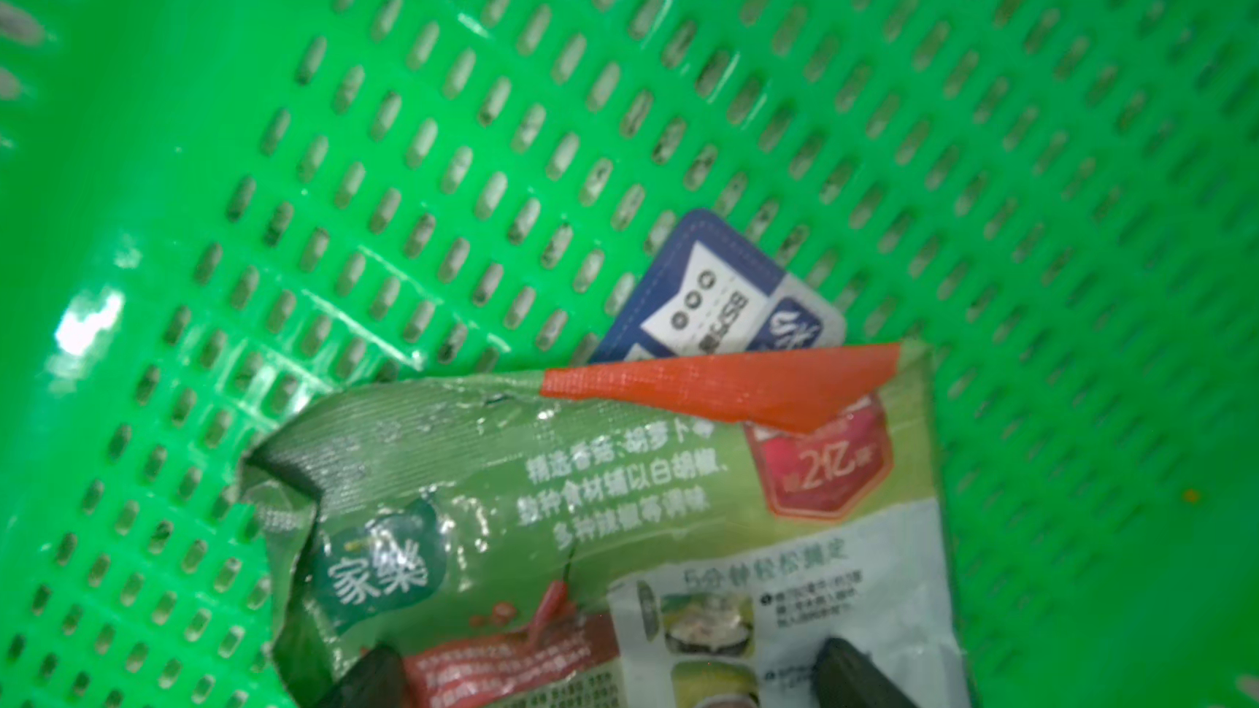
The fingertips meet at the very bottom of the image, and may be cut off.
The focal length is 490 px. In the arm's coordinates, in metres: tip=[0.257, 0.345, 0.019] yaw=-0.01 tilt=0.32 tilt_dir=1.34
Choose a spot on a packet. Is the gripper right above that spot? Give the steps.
Packet: pixel (606, 542)
Going straight down, the gripper lands at: (605, 668)
Error right in the picture ≈ -0.001 m
Error up in the picture ≈ 0.029 m
Picture right, in the arm's axes = (cos(yaw), sin(yaw)) = (cos(-0.01), sin(-0.01)) = (1.000, -0.010)
Picture up, in the arm's axes = (-sin(yaw), cos(yaw)) = (0.010, 1.000)
Move = error right × picture right + error up × picture up = -0.001 × (1.000, -0.010) + 0.029 × (0.010, 1.000) = (-0.001, 0.029) m
New position = tip + move = (0.257, 0.345) + (-0.001, 0.029) = (0.256, 0.374) m
Distance to move = √((-0.001)² + 0.029²) = 0.029 m
Lined up (within 0.02 m)? 0.029 ≥ 0.02, so no
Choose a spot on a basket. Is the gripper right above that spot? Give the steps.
Basket: pixel (265, 184)
Going straight down, the gripper lands at: (605, 668)
Error right in the picture ≈ -0.056 m
Error up in the picture ≈ 0.083 m
Picture right, in the arm's axes = (cos(yaw), sin(yaw)) = (cos(-0.01), sin(-0.01)) = (1.000, -0.010)
Picture up, in the arm's axes = (-sin(yaw), cos(yaw)) = (0.010, 1.000)
Move = error right × picture right + error up × picture up = -0.056 × (1.000, -0.010) + 0.083 × (0.010, 1.000) = (-0.055, 0.084) m
New position = tip + move = (0.257, 0.345) + (-0.055, 0.084) = (0.202, 0.429) m
Distance to move = √((-0.055)² + 0.084²) = 0.100 m
Lined up (within 0.02 m)? 0.100 ≥ 0.02, so no
